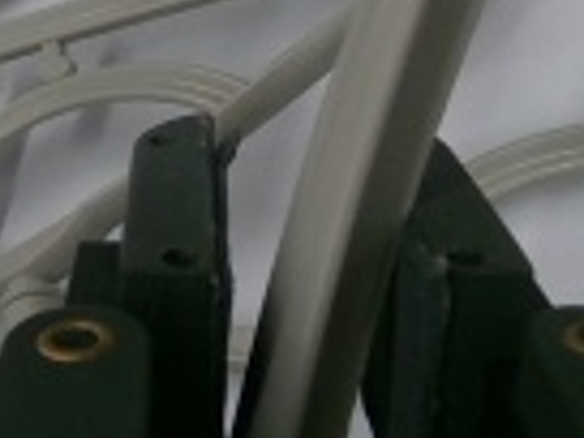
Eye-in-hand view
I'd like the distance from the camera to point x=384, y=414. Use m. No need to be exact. 0.09m.
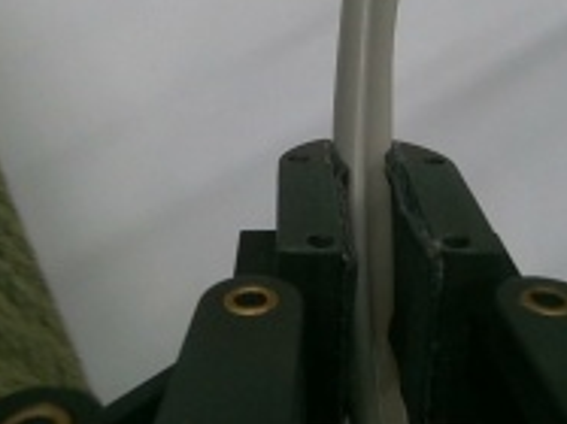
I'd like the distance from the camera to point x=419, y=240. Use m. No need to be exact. 0.08m.
